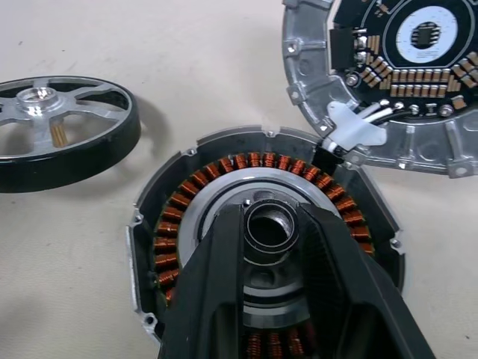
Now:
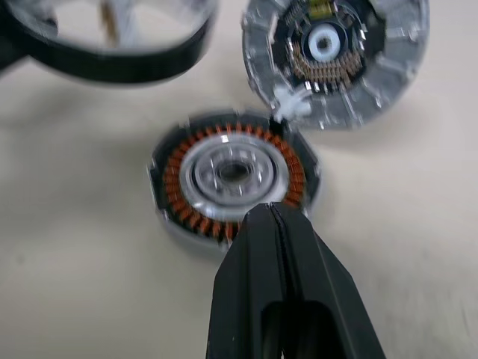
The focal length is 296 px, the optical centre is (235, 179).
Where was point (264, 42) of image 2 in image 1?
[319, 26]
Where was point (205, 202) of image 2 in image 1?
hidden
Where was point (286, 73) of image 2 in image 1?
[350, 78]
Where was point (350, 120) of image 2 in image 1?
[455, 160]
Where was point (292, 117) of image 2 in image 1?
[352, 146]
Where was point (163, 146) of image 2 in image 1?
[156, 186]
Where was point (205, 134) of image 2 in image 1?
[220, 168]
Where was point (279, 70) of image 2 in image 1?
[339, 73]
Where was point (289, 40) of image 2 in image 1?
[361, 24]
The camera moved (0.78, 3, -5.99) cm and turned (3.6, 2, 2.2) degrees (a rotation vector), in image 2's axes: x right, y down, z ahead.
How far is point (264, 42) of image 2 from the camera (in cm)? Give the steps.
Same point in image 1: (319, 26)
Lens distortion: small
Corrected for the turn = (319, 26) rotated by (-3.6, -2, -2.2) degrees = (300, 47)
Disparity in x = 300 - 264 = 36 px
Pixels from centre = 300 - 235 = 65 px
Depth = (focal length · move right - pixels from centre · move ahead) / disparity = (296 · 0.78 - 65 · (-5.99)) / 36 = (230.88 - (-389.35)) / 36 = 620.23 / 36 = 17.2 cm
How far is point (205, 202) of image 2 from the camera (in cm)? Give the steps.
Same point in image 1: hidden, so can't triangulate
Depth by eye ≈ 15.4 cm
